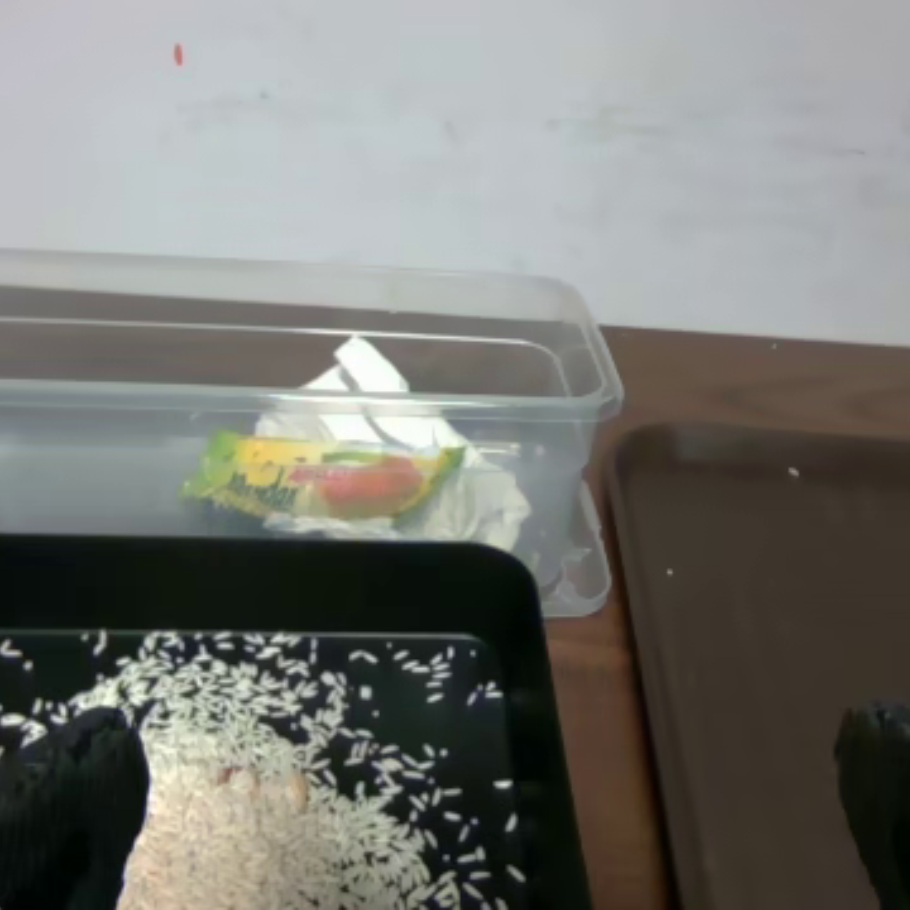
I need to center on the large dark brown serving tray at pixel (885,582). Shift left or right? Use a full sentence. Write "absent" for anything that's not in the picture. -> The large dark brown serving tray at pixel (885,582) is positioned to the gripper's right.
